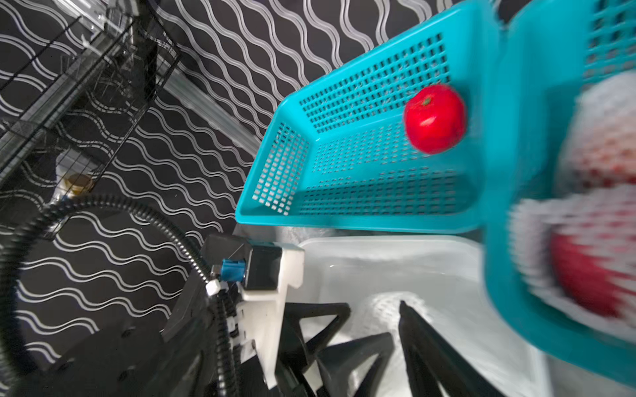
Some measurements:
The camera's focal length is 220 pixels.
1. Tell me whether the red apple at (436, 109) sits left of the fingers.
no
2. The basket at (339, 171) sits on which side of the fingers, left or right?
right
3. The red apple at (436, 109): how far above or below the gripper axis, as the wrist camera sees it? Answer in cm. Number only. Count down as positive.
-5.4
